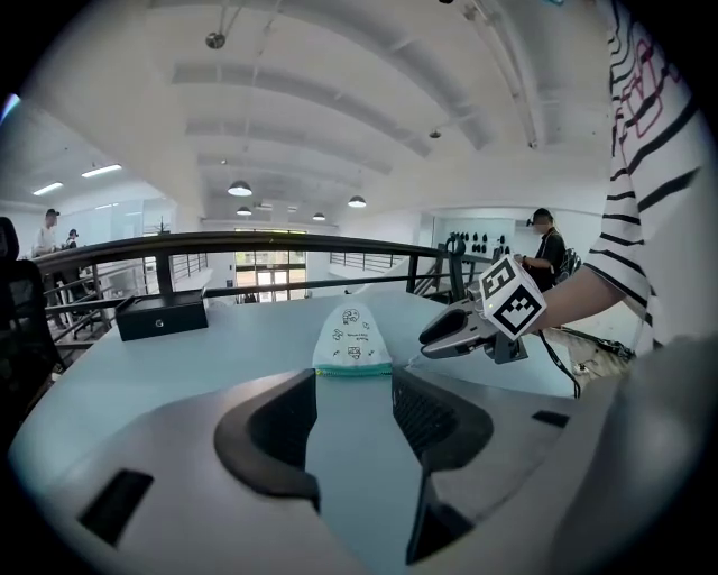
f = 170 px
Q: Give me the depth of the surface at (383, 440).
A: approximately 16.8 centimeters
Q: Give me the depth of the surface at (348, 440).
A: approximately 16.7 centimeters
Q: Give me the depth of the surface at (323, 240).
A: approximately 72.1 centimeters
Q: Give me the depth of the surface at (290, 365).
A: approximately 29.1 centimeters
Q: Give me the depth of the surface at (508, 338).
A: approximately 18.4 centimeters
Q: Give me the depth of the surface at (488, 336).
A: approximately 19.4 centimeters
